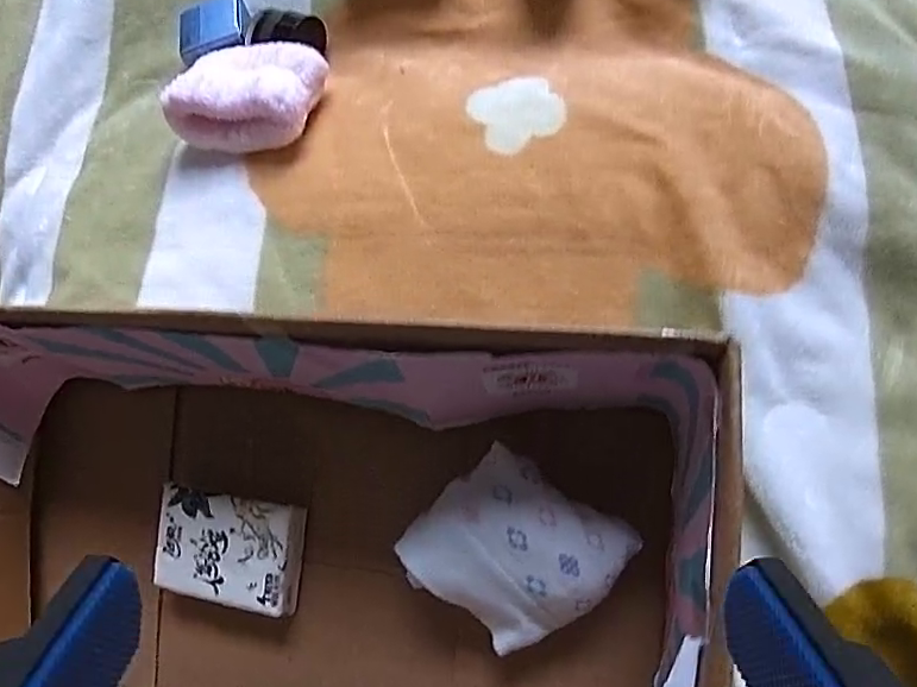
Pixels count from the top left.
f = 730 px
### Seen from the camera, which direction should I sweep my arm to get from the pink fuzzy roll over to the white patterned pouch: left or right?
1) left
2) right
2) right

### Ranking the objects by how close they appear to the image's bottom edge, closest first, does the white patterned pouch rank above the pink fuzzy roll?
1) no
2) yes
2) yes

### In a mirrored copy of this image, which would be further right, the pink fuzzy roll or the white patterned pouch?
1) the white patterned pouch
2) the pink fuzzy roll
2) the pink fuzzy roll

